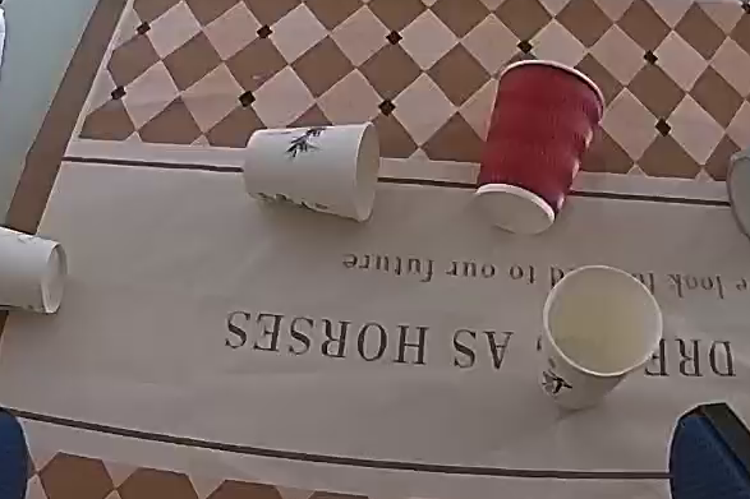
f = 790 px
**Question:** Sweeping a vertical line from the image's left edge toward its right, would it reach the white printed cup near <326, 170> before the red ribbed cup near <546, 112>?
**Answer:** Yes

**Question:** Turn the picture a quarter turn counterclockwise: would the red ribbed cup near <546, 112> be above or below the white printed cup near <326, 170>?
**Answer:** Above

